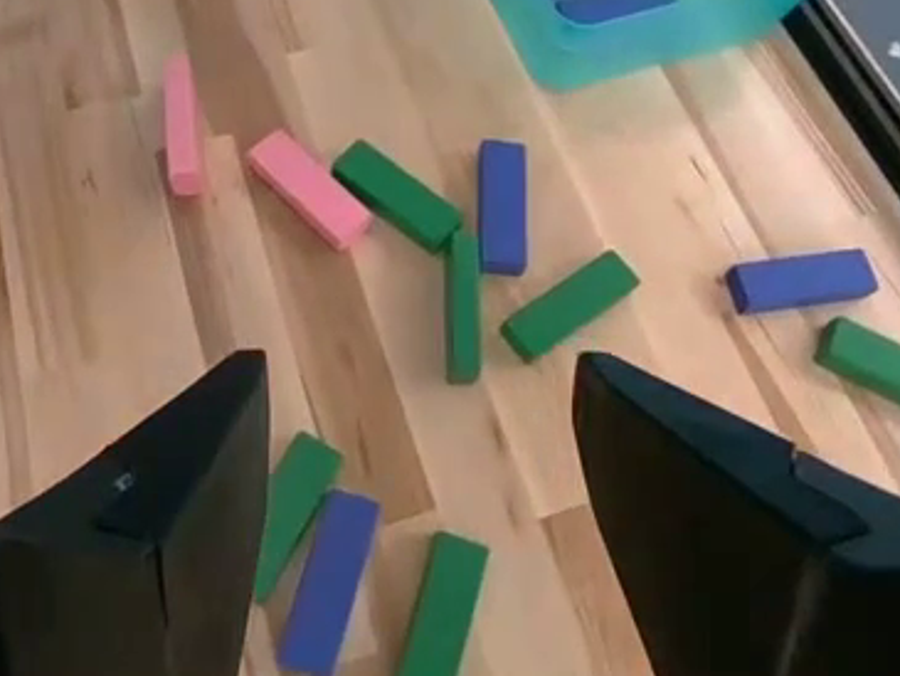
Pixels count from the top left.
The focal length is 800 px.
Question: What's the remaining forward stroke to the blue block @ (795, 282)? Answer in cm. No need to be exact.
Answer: About 29 cm along the axis.

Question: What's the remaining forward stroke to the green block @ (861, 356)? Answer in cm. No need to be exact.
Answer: About 26 cm along the axis.

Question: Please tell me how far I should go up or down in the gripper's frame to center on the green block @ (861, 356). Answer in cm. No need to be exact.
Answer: Go 14 cm down.

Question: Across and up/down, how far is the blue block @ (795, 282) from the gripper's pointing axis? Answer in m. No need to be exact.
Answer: You'd move 0.21 m to the right and 0.11 m down.

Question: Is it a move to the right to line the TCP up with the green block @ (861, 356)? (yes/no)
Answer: Yes.

